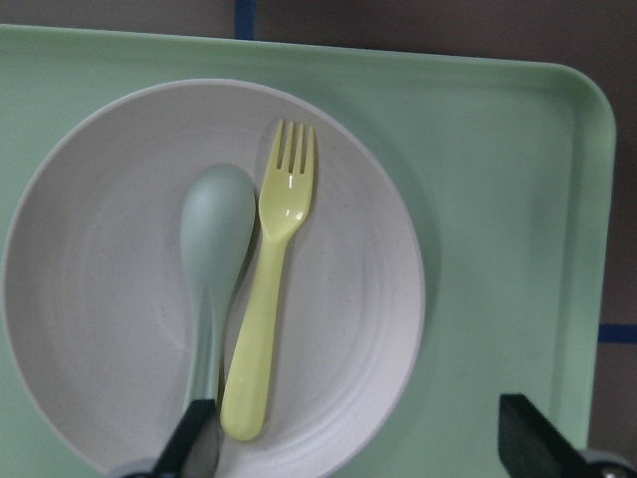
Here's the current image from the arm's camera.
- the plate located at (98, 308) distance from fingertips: 15 centimeters
